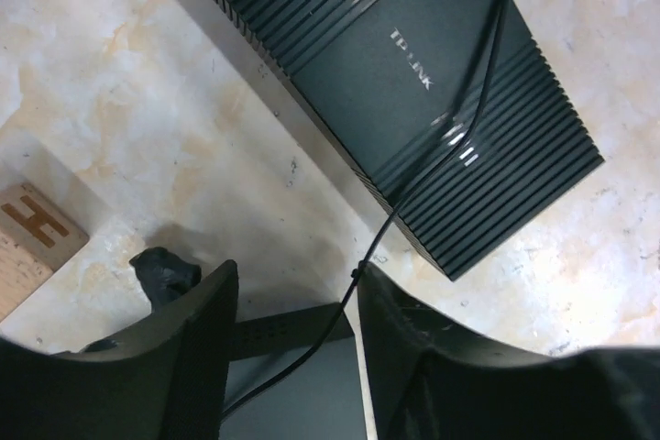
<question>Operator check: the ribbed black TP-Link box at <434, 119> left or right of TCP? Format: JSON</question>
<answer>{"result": "right"}</answer>
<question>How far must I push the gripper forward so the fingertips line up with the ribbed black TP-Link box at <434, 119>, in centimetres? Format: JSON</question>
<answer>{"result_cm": 2.1}</answer>
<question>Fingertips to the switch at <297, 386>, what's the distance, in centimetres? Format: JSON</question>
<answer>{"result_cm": 4.3}</answer>
